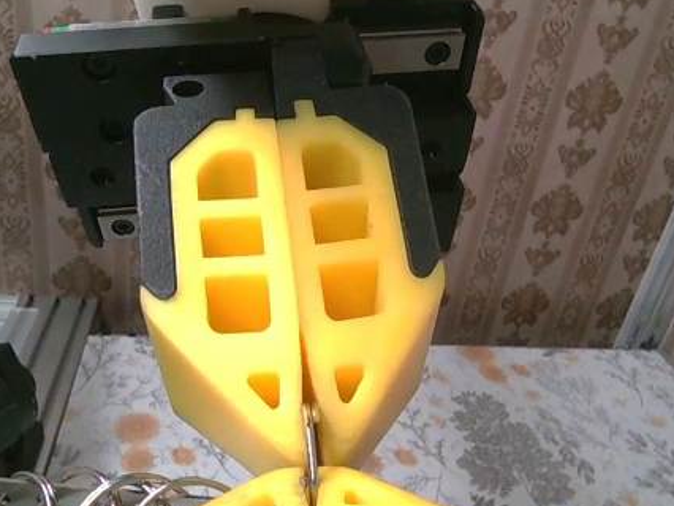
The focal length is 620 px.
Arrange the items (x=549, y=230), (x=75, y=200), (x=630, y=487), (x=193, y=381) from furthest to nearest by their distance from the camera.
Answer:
(x=549, y=230), (x=630, y=487), (x=75, y=200), (x=193, y=381)

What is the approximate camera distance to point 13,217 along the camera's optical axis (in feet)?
2.17

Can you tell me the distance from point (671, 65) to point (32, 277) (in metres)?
0.77

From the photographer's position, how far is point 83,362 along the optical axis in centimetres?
62.0

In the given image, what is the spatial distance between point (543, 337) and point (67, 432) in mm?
629

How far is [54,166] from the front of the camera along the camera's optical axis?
13.8cm

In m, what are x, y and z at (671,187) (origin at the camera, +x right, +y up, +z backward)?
(0.417, 0.082, -0.791)

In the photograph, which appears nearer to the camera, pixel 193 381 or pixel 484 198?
pixel 193 381

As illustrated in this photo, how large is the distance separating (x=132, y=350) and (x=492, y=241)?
45.1 centimetres

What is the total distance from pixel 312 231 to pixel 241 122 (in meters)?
0.03

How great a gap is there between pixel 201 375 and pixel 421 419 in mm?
561

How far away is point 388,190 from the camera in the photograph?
0.361 feet

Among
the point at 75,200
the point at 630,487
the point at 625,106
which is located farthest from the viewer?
the point at 625,106

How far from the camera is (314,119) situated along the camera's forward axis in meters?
0.12

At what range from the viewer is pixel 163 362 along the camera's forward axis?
0.10 meters

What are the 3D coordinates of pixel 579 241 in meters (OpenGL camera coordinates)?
(0.310, 0.015, -0.806)

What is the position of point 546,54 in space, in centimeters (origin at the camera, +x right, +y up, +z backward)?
(22.6, 21.5, -68.2)

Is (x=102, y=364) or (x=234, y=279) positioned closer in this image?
(x=234, y=279)

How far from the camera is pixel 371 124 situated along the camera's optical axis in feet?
0.38

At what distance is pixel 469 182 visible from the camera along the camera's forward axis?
74.0 centimetres

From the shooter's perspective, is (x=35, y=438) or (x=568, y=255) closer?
(x=35, y=438)

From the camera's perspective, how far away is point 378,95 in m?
0.12

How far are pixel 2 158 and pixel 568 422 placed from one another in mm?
658
